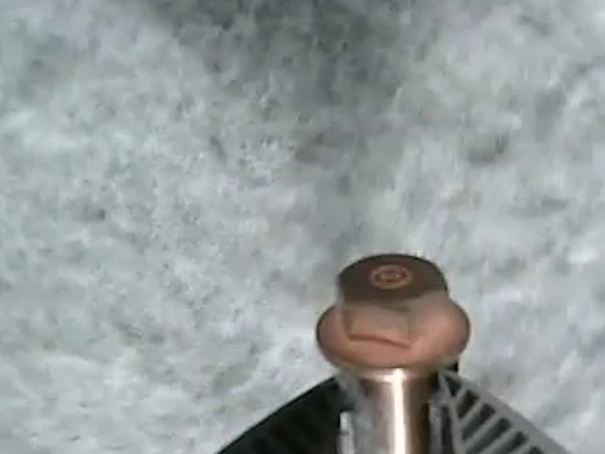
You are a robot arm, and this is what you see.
- What's the camera's distance to the copper-coloured bolt at pixel column 391, row 363?
- 110 mm
- What's the camera's distance to pixel column 414, row 432?
- 113 mm
- What's the camera's distance to pixel column 356, row 318?
- 113 mm
- What's the camera's distance to pixel column 48, row 405?
- 185 mm
- What's the camera's distance to pixel column 518, row 318?
- 154 mm
- What's the camera's distance to pixel column 441, row 223?
- 150 mm
- How far are pixel column 123, row 297 and the copper-coloured bolt at pixel column 391, row 363 from each other?
- 78 mm
- Roughly how far is pixel column 439, row 437 from pixel column 518, row 318 in the actual scene?
- 49 mm
